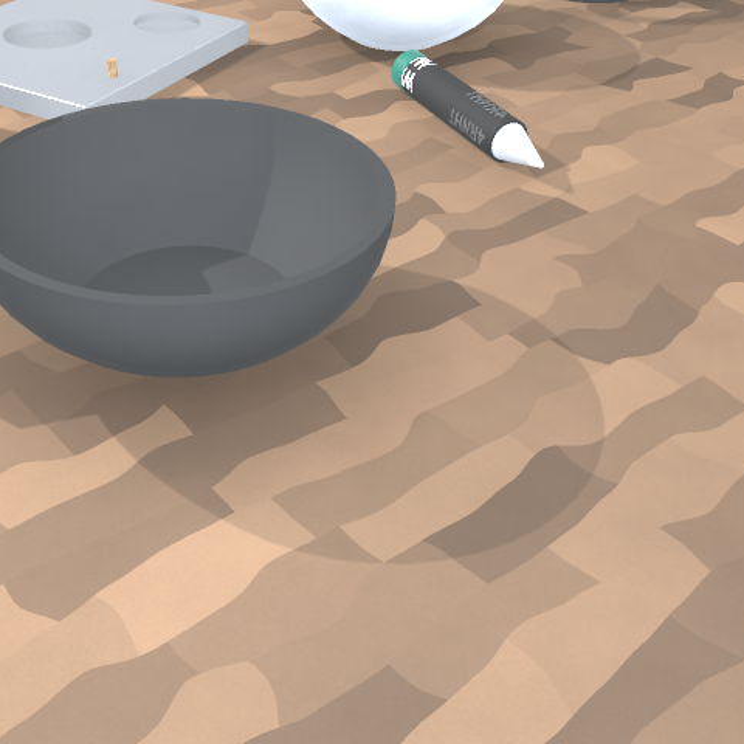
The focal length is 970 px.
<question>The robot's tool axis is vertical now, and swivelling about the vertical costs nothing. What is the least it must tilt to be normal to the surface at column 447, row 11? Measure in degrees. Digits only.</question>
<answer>66</answer>
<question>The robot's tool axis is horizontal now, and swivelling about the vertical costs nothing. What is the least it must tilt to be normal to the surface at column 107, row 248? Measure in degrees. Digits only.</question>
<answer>52</answer>
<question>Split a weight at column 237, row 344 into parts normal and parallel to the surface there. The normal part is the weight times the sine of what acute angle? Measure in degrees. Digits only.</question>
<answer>21</answer>
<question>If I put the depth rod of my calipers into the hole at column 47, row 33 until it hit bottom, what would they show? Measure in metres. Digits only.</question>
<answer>0.006</answer>
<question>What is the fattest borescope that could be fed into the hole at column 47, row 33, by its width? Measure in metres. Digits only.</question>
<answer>0.041</answer>
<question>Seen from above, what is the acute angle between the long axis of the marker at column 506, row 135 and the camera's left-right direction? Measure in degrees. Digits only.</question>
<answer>63</answer>
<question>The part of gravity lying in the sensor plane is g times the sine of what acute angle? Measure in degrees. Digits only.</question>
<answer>52</answer>
